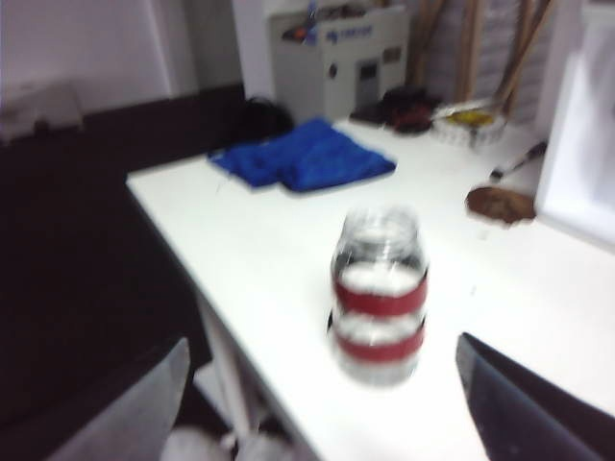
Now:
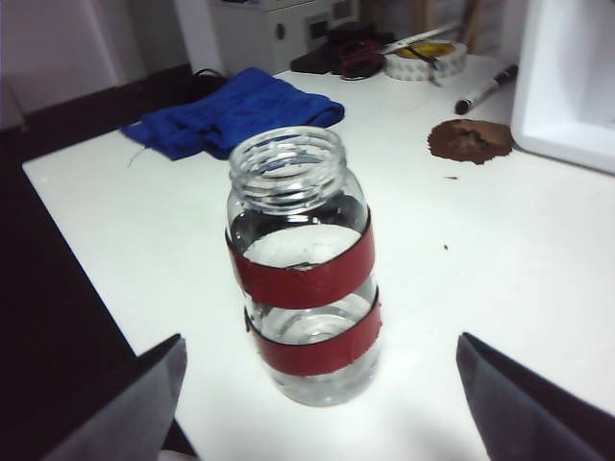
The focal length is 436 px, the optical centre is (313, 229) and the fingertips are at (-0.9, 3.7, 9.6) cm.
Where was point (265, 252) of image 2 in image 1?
[357, 280]
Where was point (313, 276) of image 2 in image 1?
[387, 301]
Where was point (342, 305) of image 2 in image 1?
[401, 323]
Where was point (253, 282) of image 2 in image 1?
[345, 299]
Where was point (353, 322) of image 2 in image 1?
[405, 336]
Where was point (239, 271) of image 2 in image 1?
[336, 289]
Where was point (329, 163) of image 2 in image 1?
[406, 232]
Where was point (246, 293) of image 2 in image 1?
[339, 305]
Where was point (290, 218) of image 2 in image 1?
[376, 262]
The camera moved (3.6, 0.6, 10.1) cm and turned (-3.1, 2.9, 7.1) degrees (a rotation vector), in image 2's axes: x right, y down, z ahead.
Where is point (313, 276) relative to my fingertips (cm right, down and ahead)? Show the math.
In image 1: (387, 301)
Lens distortion: small
Without the rotation = (387, 301) rotated by (3.1, -2.9, -7.1) degrees = (371, 268)
Shift in x = 371 - 313 = 58 px
Pixels from centre = 371 - 313 = 58 px
Depth = (focal length * move right - pixels from centre * move ahead) / shift = (436 * 3.6 - 58 * 10.1) / 58 = (1569.6 - 585.8) / 58 = 983.8 / 58 = 17.0 cm
Right of the camera = (x - centre x) * depth / focal length = (313 - 313) * 17.0 / 436 = 0.0 cm
Down from the camera = (y - centre y) * depth / focal length = (276 - 229) * 17.0 / 436 = 1.8 cm
From the fingertips = (right, down, depth) - fingertips = (0.0, 1.8, 17.0) - (-0.9, 3.7, 9.6) = (0.9, -1.9, 7.4) cm
Between the fingers? no
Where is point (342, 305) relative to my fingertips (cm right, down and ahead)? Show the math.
In image 1: (401, 323)
Lens distortion: small
Without the rotation = (401, 323) rotated by (3.1, -2.9, -7.1) degrees = (387, 288)
Shift in x = 387 - 342 = 45 px
Pixels from centre = 387 - 313 = 74 px
Depth = (focal length * move right - pixels from centre * move ahead) / shift = (436 * 3.6 - 74 * 10.1) / 45 = (1569.6 - 747.4) / 45 = 822.2 / 45 = 18.3 cm
Right of the camera = (x - centre x) * depth / focal length = (342 - 313) * 18.3 / 436 = 1.2 cm
Down from the camera = (y - centre y) * depth / focal length = (305 - 229) * 18.3 / 436 = 3.2 cm
From the fingertips = (right, down, depth) - fingertips = (1.2, 3.2, 18.3) - (-0.9, 3.7, 9.6) = (2.1, -0.5, 8.7) cm
Between the fingers? no
